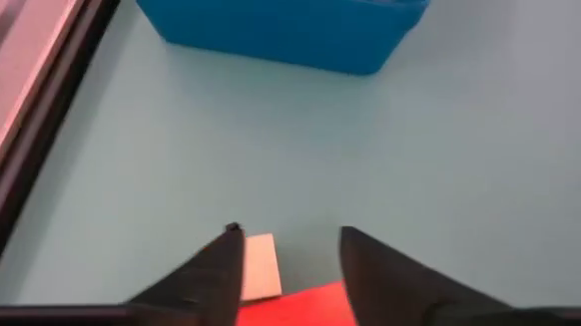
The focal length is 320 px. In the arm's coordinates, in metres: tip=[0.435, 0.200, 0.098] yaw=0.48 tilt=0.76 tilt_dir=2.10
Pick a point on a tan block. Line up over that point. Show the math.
Tan block: pixel (261, 268)
Going straight down, the gripper lands at: (290, 272)
Error right in the picture ~ -0.015 m
Error up in the picture ~ -0.002 m
Picture right, in the arm's axes = (cos(yaw), sin(yaw)) = (cos(0.48), sin(0.48)) = (0.887, 0.462)
Picture up, in the arm's axes = (-sin(yaw), cos(yaw)) = (-0.462, 0.887)
Move = error right * picture right + error up * picture up = -0.015 * (0.887, 0.462) + (-0.002) * (-0.462, 0.887) = (-0.012, -0.009) m
Goal = tip + move = (0.435, 0.200) + (-0.012, -0.009) = (0.423, 0.191) m
Length of the move = sqrt((-0.012)**2 + (-0.009)**2) = 0.015 m
Lined up already (within 0.02 m)? 0.015 < 0.02, so yes
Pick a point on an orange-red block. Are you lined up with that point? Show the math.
Orange-red block: pixel (297, 318)
Going straight down, the gripper lands at: (290, 272)
Error right in the picture ~ 0.003 m
Error up in the picture ~ -0.024 m
Picture right, in the arm's axes = (cos(yaw), sin(yaw)) = (cos(0.48), sin(0.48)) = (0.887, 0.462)
Picture up, in the arm's axes = (-sin(yaw), cos(yaw)) = (-0.462, 0.887)
Move = error right * picture right + error up * picture up = 0.003 * (0.887, 0.462) + (-0.024) * (-0.462, 0.887) = (0.014, -0.020) m
Goal = tip + move = (0.435, 0.200) + (0.014, -0.020) = (0.449, 0.180) m
Length of the move = sqrt(0.014**2 + (-0.020)**2) = 0.024 m
Lined up (within 0.02 m)? 0.024 >= 0.02, so no
